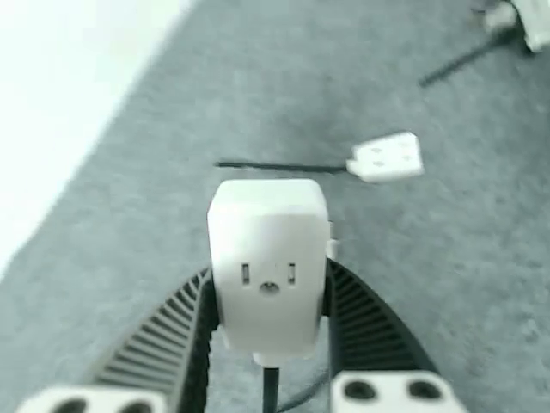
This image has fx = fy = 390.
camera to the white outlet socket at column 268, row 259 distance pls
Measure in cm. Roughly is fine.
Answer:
I'd say 10 cm.
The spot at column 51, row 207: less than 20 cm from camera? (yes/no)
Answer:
no
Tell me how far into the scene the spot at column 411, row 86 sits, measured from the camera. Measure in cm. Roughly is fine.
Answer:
The spot at column 411, row 86 sits about 34 cm away.
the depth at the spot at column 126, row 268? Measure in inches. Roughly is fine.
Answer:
Approximately 16 in.
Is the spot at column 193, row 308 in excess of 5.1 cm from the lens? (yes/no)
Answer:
yes
